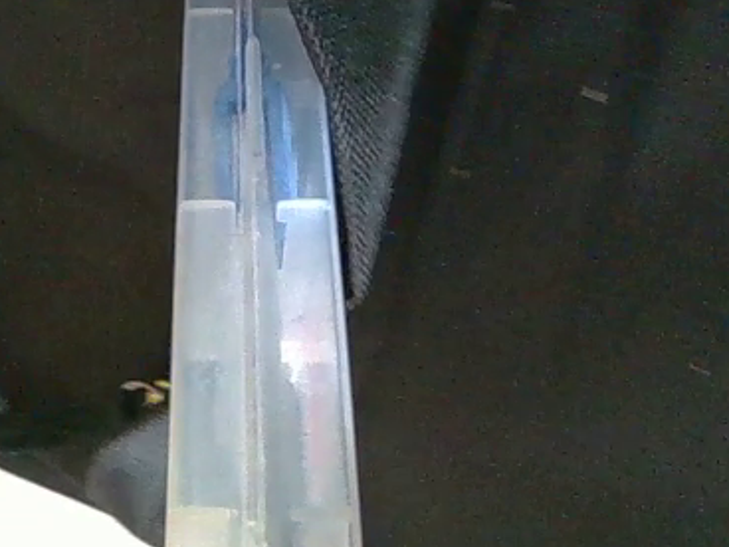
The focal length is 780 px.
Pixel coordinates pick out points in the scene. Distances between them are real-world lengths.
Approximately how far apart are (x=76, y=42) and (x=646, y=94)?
0.102m

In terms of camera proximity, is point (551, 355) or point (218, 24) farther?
point (551, 355)

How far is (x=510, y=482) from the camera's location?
16.6 centimetres

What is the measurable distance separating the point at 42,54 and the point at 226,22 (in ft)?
0.240

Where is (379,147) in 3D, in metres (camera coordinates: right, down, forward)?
(0.002, -0.016, 0.100)

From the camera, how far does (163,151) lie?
0.505 feet

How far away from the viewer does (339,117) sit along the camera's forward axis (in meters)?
0.093

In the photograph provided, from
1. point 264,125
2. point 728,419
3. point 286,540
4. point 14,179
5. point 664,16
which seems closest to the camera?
point 286,540

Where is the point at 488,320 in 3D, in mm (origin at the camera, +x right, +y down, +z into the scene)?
(23, 9, 150)

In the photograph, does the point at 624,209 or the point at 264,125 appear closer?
the point at 264,125

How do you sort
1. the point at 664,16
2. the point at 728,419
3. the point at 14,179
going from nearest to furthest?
the point at 664,16
the point at 728,419
the point at 14,179

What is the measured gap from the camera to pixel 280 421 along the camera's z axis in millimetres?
70

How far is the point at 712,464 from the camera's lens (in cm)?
15.2

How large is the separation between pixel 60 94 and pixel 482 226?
88mm

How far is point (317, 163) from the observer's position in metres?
0.087

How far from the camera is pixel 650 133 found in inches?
5.08

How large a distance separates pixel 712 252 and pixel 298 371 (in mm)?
87

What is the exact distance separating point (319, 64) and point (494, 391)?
85 millimetres

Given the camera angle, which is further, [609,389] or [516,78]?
[609,389]

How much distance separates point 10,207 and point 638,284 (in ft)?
0.432

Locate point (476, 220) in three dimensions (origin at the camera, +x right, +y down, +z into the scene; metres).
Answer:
(0.019, -0.009, 0.143)

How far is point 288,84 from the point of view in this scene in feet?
0.304

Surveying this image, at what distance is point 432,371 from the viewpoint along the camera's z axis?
159mm
